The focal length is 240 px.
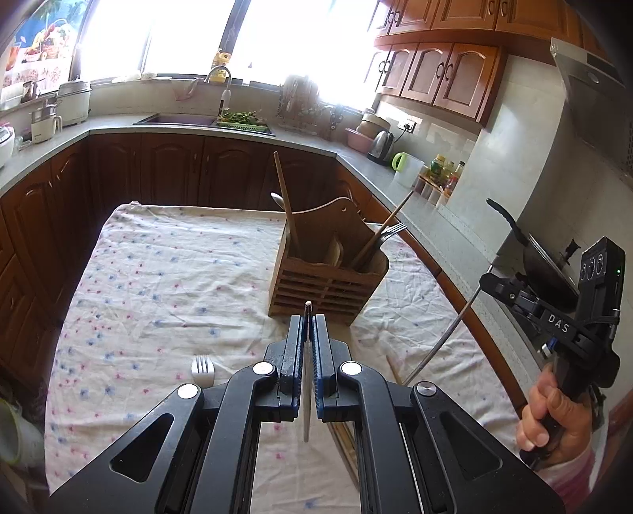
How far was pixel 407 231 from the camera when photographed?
2.495 ft

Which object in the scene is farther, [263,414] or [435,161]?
[435,161]

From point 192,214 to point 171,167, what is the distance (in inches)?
32.55

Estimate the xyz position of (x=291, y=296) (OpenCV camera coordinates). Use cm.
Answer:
(-1.8, 5.2, 34.3)

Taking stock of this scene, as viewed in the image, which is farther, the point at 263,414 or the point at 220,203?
the point at 220,203

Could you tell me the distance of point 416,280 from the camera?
0.562 m

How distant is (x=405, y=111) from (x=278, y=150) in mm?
1065

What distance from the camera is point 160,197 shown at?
117.0 centimetres

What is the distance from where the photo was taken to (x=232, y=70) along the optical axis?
1.306 metres

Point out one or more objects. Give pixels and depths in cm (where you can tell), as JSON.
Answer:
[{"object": "thin metal utensil handle", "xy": [307, 380]}, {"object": "silver fork", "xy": [203, 370], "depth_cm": 25.6}, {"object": "slatted wooden utensil caddy", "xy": [330, 273], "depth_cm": 32.0}, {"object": "floral tablecloth", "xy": [158, 285], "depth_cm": 33.9}]

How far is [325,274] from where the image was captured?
0.321 meters

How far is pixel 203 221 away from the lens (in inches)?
19.87

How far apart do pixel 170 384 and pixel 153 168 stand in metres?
1.218

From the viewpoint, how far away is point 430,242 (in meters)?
0.659

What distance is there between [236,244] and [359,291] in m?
0.262

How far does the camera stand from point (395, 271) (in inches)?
22.41

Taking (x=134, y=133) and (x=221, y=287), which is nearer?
(x=221, y=287)

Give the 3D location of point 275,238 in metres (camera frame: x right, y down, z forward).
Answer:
(-0.063, -0.046, 0.529)
